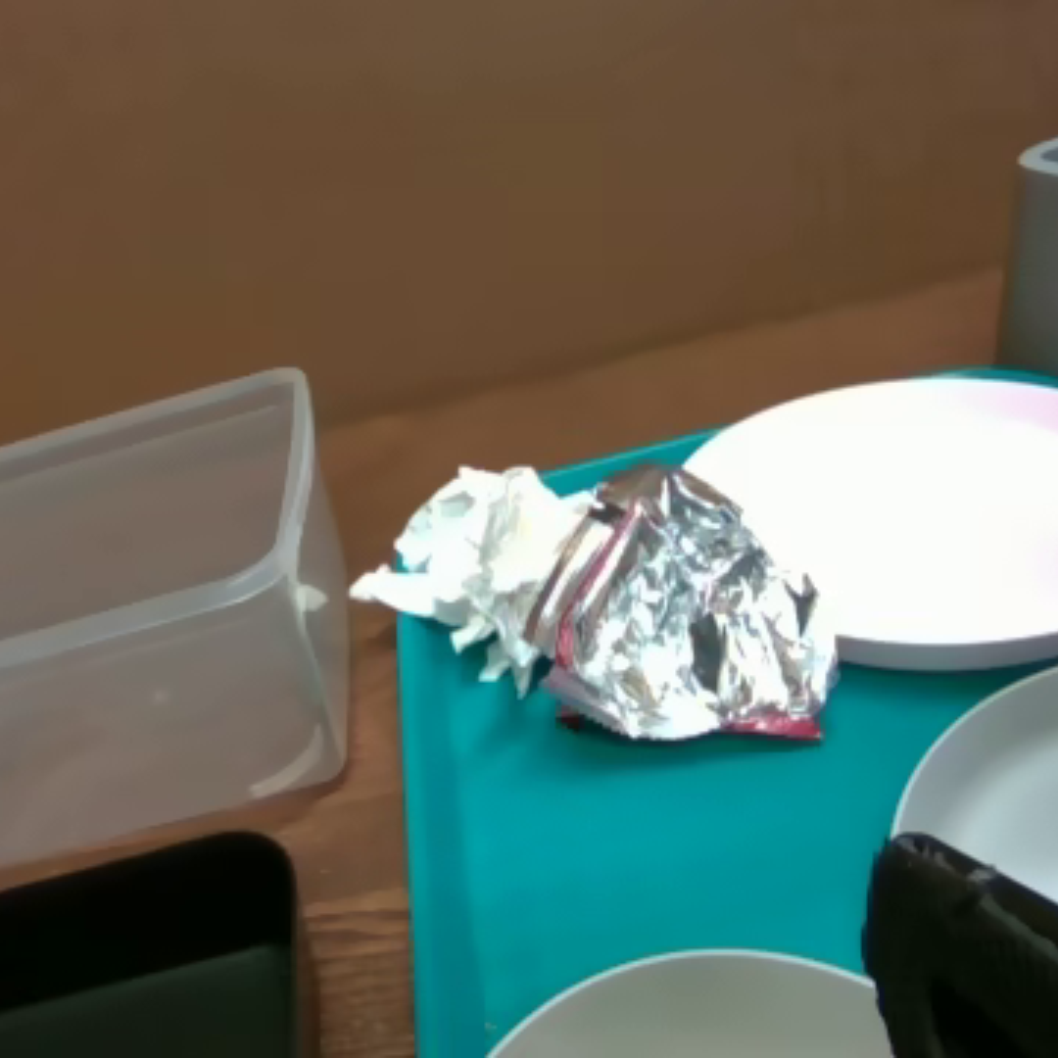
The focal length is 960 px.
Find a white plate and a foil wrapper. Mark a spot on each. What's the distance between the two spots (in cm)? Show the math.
White plate: at (991, 512), depth ≈ 36.7 cm
Foil wrapper: at (680, 630), depth ≈ 30.4 cm
Difference across the image ≈ 14.4 cm
Depth difference = 36.7 − 30.4 = 6.3 cm
Straight-line distance = √(difference across the image² + depth difference²) = √(14.4² + 6.3²) = 15.7 cm
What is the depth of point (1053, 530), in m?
0.35
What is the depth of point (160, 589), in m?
0.47
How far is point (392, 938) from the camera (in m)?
0.28
